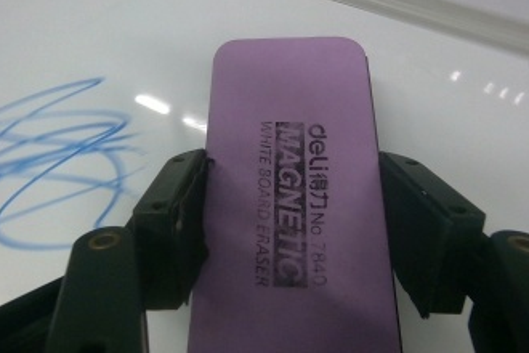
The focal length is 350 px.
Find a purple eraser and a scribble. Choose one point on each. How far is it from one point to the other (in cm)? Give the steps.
Purple eraser: pixel (292, 292), depth ≈ 8.0 cm
Scribble: pixel (28, 151), depth ≈ 13.7 cm
Difference across the image ≈ 10.4 cm
Depth difference = 13.7 - 8.0 = 5.7 cm
Total distance = √(difference across the image² + depth difference²) = √(10.4² + 5.7²) = 11.9 cm
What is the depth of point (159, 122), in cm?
13.9
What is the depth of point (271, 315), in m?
0.079
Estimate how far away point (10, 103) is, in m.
0.146
